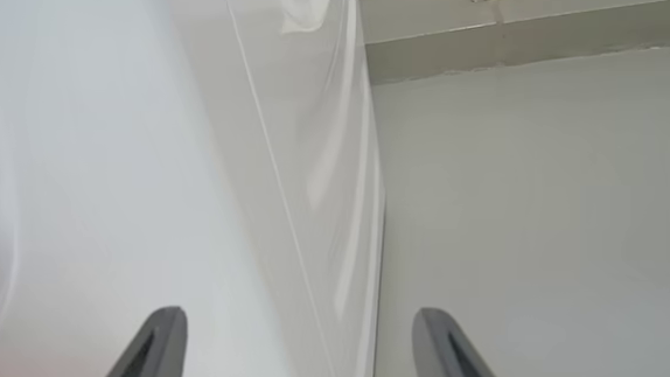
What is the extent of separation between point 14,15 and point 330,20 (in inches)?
11.21

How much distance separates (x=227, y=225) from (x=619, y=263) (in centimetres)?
52.5

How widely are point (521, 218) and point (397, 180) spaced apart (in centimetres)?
17.6

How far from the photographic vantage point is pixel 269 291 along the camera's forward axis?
0.811 ft

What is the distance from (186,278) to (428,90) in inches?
31.64

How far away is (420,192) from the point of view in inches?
30.38

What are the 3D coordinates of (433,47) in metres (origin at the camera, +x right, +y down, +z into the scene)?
(0.163, -0.235, 0.994)

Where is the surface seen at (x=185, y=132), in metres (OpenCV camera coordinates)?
(-0.051, -0.019, 0.194)

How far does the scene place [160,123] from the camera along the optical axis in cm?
19.3

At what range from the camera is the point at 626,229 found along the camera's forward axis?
65.6 cm

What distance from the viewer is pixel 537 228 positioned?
2.228 feet

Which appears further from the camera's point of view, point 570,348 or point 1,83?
point 570,348

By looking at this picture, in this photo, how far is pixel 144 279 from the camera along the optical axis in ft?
0.798

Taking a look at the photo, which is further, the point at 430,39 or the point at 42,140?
the point at 430,39

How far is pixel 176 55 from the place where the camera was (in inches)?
7.08

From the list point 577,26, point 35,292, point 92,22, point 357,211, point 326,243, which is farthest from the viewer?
point 577,26

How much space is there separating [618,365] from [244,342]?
1.309 feet

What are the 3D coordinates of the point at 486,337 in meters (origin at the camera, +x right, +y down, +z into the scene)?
(0.148, 0.147, 0.568)

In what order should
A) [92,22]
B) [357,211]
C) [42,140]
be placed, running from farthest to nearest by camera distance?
1. [357,211]
2. [42,140]
3. [92,22]

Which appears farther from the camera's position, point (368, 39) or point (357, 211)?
point (368, 39)

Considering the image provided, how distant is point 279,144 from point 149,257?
0.264 ft

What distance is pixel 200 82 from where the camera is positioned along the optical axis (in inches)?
7.45

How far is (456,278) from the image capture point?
0.638 meters
